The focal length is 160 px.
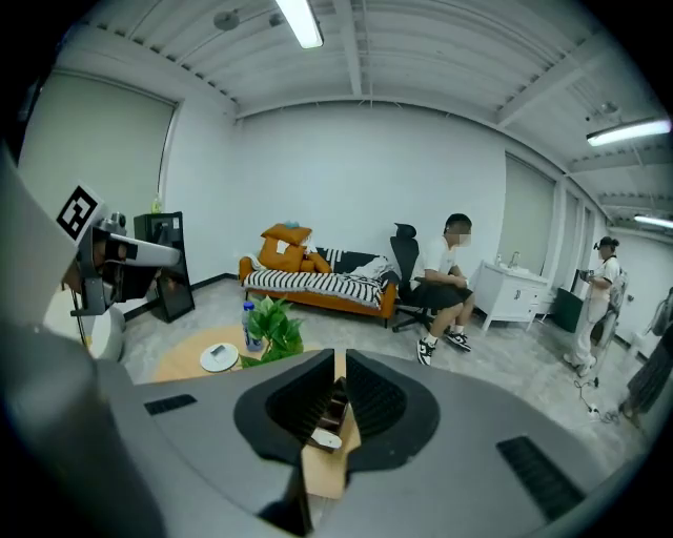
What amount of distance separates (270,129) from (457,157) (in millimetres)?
2588

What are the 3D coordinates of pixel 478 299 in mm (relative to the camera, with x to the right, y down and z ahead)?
(1884, 393, 1694)

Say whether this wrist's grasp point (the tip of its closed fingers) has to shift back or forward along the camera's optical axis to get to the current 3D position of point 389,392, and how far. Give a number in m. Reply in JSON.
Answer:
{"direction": "back", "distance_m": 0.041}

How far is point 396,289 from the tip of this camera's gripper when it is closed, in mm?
1342

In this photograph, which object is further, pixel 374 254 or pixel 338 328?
pixel 374 254

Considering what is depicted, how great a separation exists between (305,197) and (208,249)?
5.261 ft

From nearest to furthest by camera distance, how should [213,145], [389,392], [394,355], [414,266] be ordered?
[389,392] < [394,355] < [414,266] < [213,145]

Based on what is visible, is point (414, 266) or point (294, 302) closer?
point (414, 266)

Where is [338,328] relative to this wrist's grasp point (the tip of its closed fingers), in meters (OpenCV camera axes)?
(0.012, 0.512, 1.394)

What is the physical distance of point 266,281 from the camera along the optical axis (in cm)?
159.5

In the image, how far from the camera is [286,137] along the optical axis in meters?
1.775

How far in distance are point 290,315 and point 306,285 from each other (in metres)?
0.400

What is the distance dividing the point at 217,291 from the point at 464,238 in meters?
2.879

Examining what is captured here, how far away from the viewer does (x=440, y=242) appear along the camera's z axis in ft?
3.899

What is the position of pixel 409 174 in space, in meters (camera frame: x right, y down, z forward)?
(0.872, -1.161, 1.666)

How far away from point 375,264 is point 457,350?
1.237 metres

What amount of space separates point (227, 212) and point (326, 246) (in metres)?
1.701

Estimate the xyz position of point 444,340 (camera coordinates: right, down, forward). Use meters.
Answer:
(1.072, 0.709, 1.350)

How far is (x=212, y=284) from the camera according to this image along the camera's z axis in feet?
6.841

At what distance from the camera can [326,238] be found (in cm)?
204.7

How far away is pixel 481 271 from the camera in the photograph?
171.9 centimetres

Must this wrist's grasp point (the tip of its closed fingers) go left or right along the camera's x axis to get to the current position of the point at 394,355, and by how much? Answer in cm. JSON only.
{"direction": "right", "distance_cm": 48.1}

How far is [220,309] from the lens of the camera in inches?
59.87

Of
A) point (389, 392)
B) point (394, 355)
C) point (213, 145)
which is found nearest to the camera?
point (389, 392)

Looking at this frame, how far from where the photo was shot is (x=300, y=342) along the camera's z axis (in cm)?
40.1

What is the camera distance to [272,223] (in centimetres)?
211.8

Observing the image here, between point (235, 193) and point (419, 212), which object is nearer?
point (419, 212)
